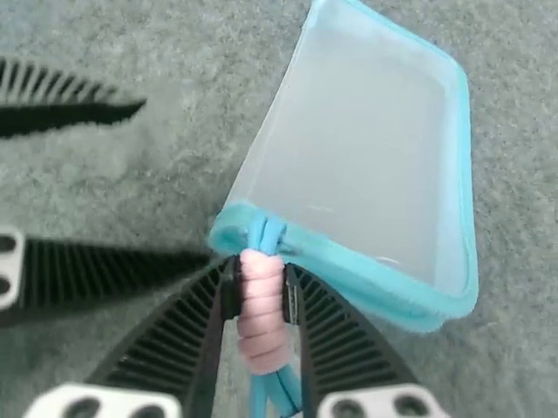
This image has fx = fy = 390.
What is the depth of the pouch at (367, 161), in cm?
27.1
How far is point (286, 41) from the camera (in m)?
0.287
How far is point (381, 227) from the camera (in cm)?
26.6
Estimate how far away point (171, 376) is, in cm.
7.9
